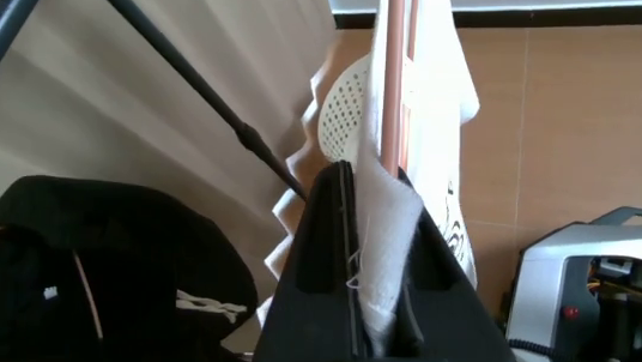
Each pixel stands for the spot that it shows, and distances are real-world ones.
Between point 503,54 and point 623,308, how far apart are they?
0.974 meters

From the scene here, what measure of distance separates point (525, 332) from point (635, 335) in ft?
0.743

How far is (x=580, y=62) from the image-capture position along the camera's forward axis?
1330mm

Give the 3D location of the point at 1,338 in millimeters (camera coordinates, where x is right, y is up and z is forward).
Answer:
(-271, -134, 330)

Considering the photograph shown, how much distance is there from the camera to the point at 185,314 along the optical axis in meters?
0.469

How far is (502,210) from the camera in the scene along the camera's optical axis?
1238 mm

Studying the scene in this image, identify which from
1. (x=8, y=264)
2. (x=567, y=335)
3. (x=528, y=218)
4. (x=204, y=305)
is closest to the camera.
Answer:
(x=8, y=264)

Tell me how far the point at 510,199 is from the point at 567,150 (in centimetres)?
24.2

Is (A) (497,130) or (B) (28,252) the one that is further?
(A) (497,130)

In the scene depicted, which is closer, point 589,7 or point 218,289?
point 218,289

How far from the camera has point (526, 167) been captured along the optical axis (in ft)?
4.146

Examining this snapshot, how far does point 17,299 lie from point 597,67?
162.1cm

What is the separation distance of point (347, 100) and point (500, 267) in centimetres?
73.3

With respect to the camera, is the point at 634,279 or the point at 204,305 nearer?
the point at 204,305

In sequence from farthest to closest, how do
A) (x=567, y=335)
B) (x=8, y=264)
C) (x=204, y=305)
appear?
1. (x=567, y=335)
2. (x=204, y=305)
3. (x=8, y=264)

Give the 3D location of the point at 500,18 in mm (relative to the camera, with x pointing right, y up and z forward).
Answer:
(681, 617, 1469)

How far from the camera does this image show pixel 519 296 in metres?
0.919

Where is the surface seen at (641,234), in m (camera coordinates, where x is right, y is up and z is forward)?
(0.759, -0.126, 0.890)

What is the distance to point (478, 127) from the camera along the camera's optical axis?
1380mm

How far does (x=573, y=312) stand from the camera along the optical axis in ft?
2.882

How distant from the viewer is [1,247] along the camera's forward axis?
1.259ft

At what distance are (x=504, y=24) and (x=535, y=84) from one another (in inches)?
11.54

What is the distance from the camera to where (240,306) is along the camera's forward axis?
63.1cm
